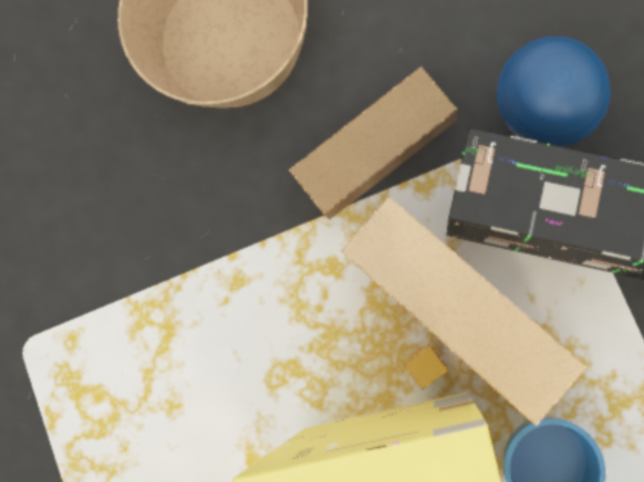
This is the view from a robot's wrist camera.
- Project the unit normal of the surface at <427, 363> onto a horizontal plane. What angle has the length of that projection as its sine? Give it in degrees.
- 0 degrees
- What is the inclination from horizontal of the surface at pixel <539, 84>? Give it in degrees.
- 23 degrees
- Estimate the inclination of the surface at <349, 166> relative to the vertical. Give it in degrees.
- 90 degrees
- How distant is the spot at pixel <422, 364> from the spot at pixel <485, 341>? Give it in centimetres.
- 4.1 centimetres
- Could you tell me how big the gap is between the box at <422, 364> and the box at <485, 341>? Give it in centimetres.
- 0.5 centimetres
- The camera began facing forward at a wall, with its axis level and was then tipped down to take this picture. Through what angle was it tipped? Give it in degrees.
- 80 degrees
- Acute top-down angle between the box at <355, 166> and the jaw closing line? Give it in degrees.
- 36 degrees
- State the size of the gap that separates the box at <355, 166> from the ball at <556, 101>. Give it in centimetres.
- 2.2 centimetres
